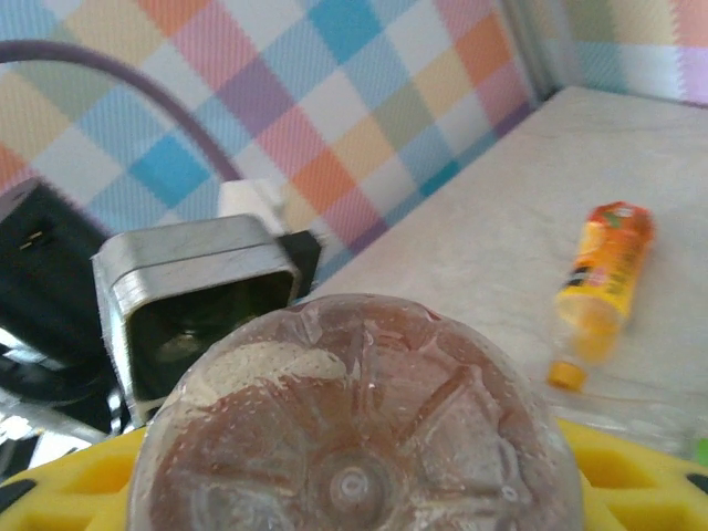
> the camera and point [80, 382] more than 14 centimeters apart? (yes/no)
Yes
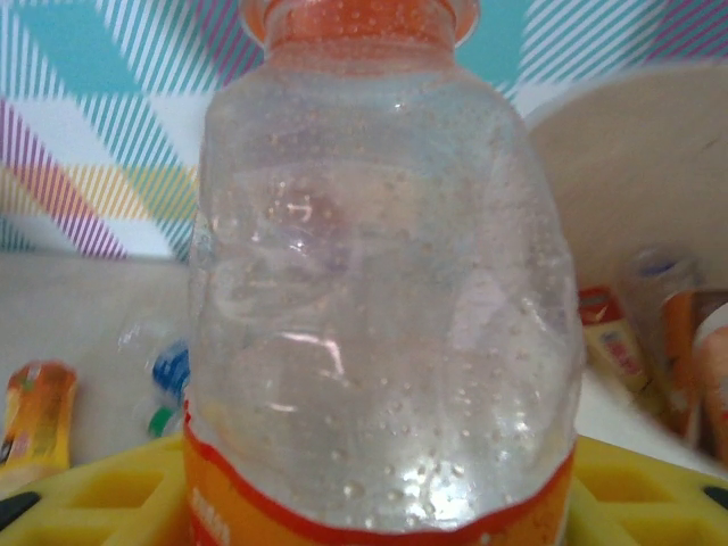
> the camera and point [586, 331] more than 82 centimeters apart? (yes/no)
No
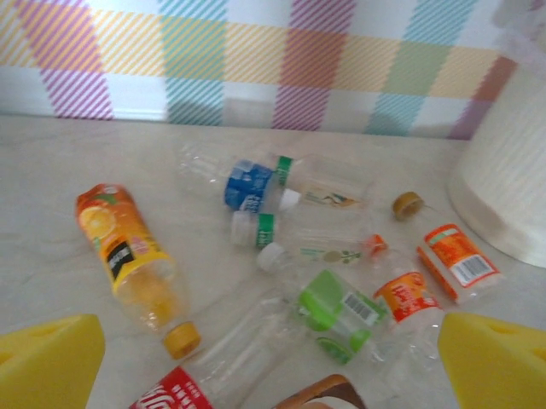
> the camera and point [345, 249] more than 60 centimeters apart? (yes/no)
No
